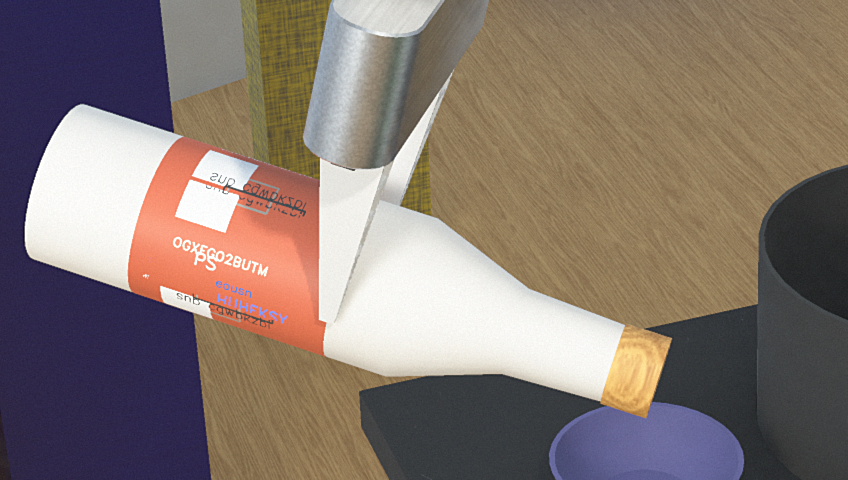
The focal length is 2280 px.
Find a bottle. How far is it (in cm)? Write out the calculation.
Position in the image: (267, 266)
Edges: (36, 174), (659, 378)
Apparent size = sqrt((659 - 36)^2 + (378 - 174)^2) = 656 px
Physical size: about 23.2 cm
Distance = focal length * physical size / apparent size = 2280 * 23.2 / 656 = 80.6 cm
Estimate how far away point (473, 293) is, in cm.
79.8
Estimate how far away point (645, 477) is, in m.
1.25
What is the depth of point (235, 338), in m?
3.14
